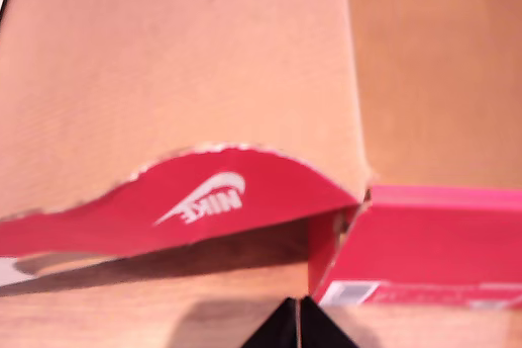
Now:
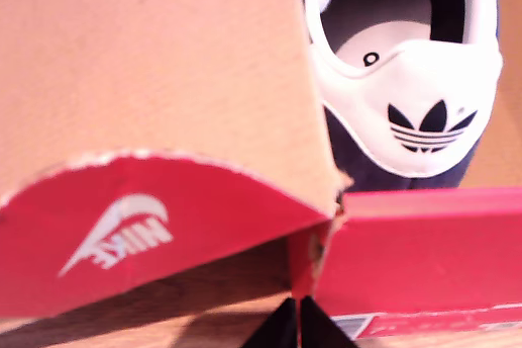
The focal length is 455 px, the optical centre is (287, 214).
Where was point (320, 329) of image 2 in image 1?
on the gripper
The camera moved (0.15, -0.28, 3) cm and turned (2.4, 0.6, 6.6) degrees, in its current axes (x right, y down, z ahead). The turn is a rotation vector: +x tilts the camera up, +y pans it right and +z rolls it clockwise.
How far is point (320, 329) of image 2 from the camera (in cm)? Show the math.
Same point in image 1: it moves with the camera, so can't triangulate
Depth by eye ~ 10.8 cm
